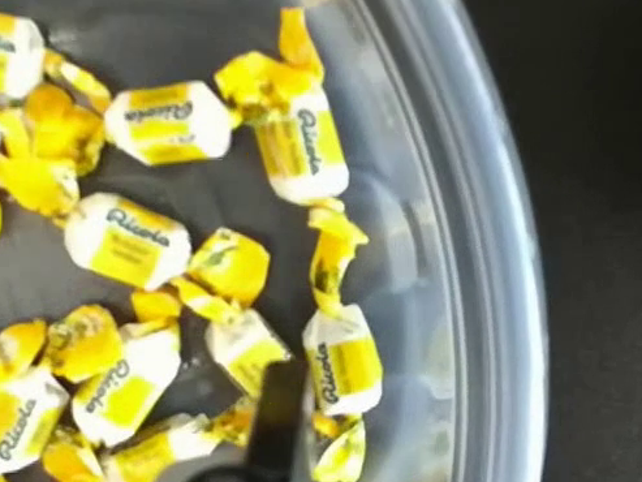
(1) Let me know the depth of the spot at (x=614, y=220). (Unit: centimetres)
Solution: approximately 23.7 cm
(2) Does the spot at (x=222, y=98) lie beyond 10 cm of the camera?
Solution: yes
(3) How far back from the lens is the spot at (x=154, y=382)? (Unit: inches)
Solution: approximately 8.5 in
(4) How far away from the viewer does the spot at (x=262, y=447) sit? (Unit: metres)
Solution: approximately 0.127 m
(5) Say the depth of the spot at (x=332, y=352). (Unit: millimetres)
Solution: approximately 217 mm
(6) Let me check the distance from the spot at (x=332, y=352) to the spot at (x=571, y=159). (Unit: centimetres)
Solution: approximately 7.8 cm
